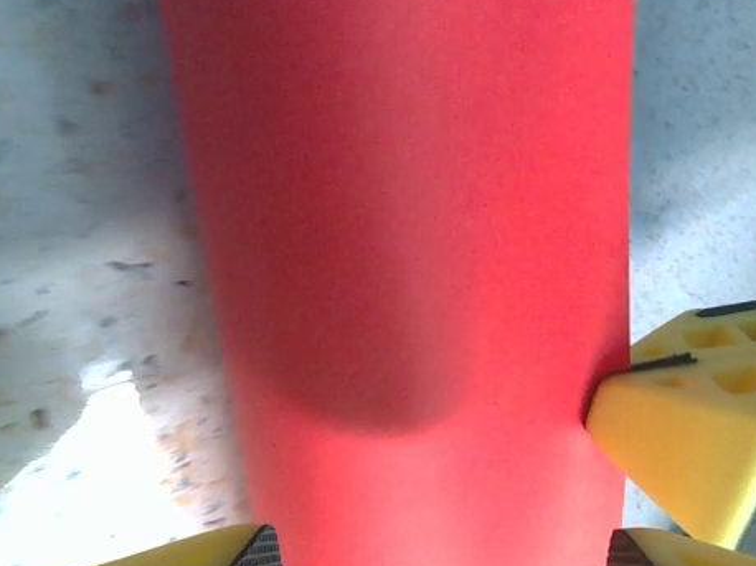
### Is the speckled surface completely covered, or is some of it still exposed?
Some of it is still exposed.

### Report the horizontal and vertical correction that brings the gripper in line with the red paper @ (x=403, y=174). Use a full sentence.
For a straight-on approach to the red paper @ (x=403, y=174), shift the end effector 1 centimeter left and 5 centimeters up.

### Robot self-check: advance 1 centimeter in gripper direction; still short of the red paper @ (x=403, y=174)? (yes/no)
Yes

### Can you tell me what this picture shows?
A close-up view of a smooth red strip or sheet on a pale speckled surface, with yellow gripper parts with black edges at the right and along the bottom.

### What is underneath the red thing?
A pale speckled surface

